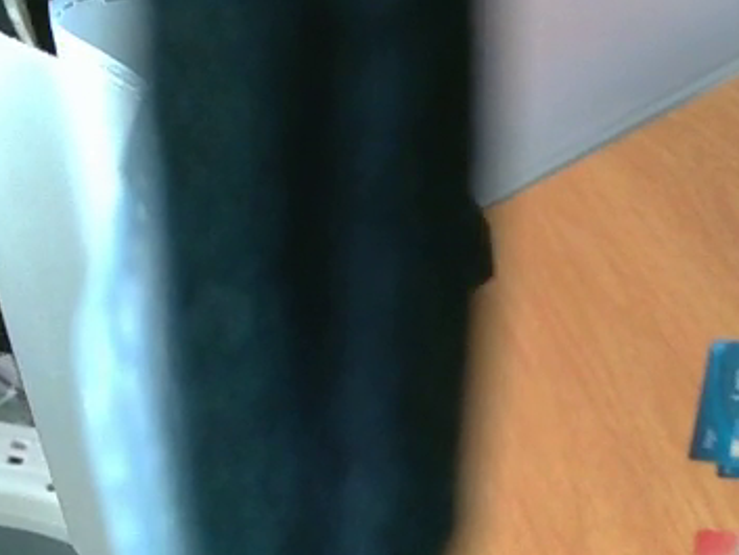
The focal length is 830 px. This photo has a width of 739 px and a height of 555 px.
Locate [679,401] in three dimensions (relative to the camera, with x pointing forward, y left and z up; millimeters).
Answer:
(525, -191, -77)

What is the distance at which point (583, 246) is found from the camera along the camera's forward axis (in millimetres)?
641

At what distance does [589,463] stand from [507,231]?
0.226 m

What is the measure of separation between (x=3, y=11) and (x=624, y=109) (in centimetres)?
62.8

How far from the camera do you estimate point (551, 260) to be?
2.122ft

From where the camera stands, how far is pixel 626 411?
0.537m

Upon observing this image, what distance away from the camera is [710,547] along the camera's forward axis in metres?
0.461

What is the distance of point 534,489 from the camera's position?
20.88 inches

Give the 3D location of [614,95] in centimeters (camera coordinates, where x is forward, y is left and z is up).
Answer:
(75.8, -21.5, 16.0)

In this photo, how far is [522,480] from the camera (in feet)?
1.770

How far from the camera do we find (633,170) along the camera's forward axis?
0.666 m

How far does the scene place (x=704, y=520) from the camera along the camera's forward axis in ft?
1.550

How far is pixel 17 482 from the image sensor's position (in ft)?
1.459

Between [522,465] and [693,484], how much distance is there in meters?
0.105

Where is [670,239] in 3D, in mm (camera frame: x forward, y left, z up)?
(607, -213, 26)
